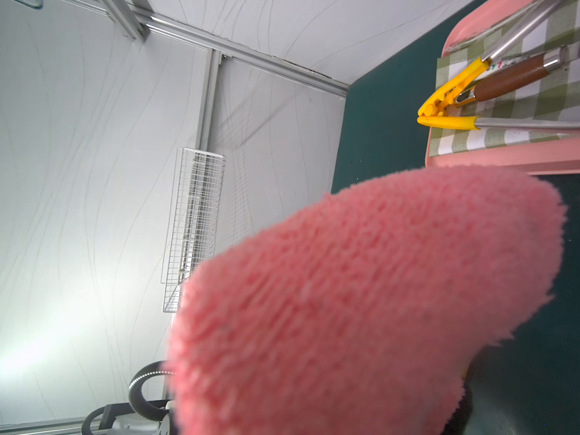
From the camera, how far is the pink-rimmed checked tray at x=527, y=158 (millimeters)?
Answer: 232 mm.
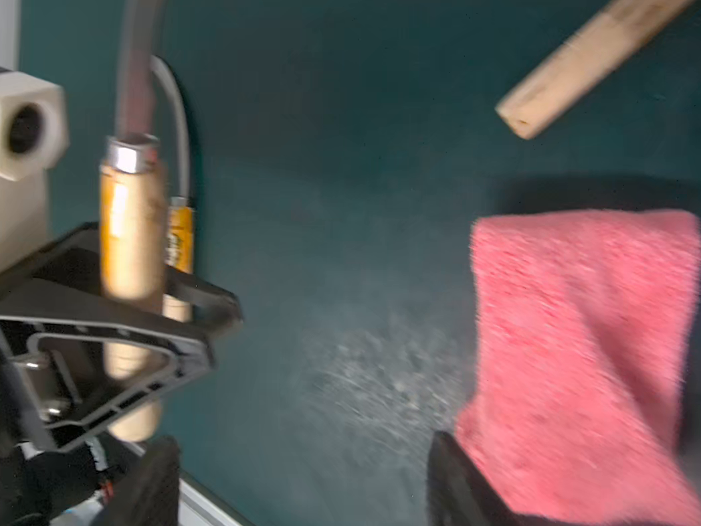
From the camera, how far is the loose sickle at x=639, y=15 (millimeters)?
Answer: 225 mm.
